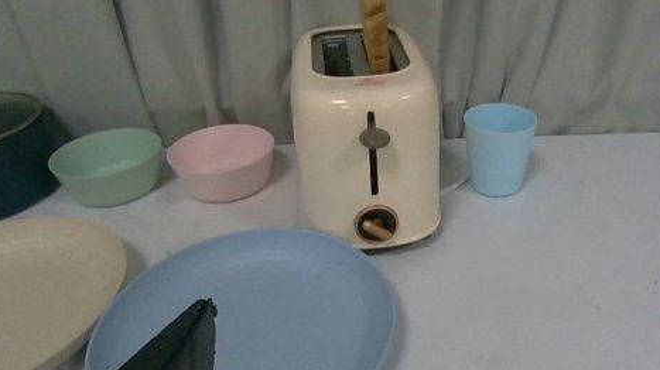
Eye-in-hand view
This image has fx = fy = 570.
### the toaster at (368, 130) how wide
~4.9 in.

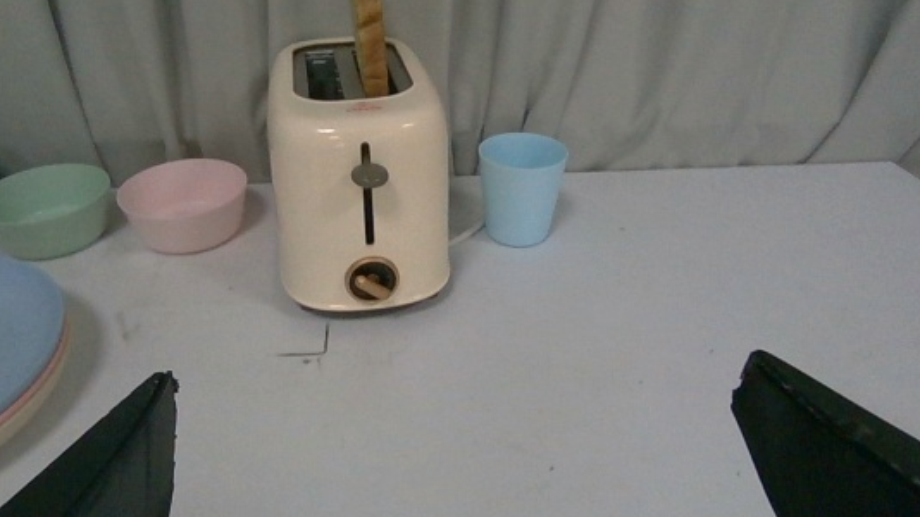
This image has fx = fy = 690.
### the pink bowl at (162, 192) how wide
~4.5 in.

